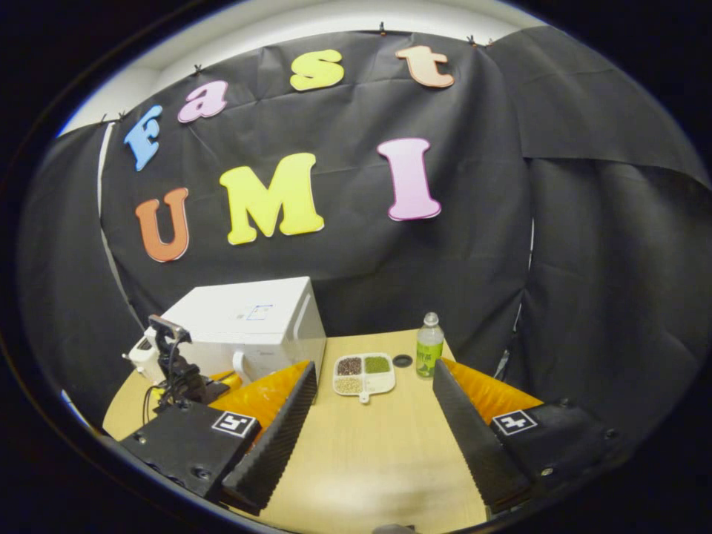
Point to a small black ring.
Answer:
[401, 360]

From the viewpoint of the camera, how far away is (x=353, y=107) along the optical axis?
1.911 feet

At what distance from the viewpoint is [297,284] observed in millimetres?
594

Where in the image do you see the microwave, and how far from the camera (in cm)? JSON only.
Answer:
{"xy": [251, 326], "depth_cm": 41.0}

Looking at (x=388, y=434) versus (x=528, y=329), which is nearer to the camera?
(x=388, y=434)

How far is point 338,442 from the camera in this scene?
0.352m

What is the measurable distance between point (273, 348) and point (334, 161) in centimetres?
60.2

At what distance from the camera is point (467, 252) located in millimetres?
723

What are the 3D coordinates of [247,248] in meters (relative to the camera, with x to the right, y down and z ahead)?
(-0.373, -0.072, 0.748)

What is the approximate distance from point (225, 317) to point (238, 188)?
48.9 centimetres

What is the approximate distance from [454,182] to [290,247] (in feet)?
1.878

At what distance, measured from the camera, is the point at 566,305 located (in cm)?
54.4

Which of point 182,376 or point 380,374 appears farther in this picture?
point 380,374

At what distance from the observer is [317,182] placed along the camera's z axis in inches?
26.62

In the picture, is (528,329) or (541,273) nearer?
(541,273)

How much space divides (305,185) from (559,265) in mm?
879

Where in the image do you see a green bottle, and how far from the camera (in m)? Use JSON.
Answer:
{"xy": [429, 345], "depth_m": 0.444}

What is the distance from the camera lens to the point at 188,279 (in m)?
0.769

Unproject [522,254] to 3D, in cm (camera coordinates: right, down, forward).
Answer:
(61.7, -5.7, 72.0)

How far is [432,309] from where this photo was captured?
0.798m

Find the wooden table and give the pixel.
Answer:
(363, 460)
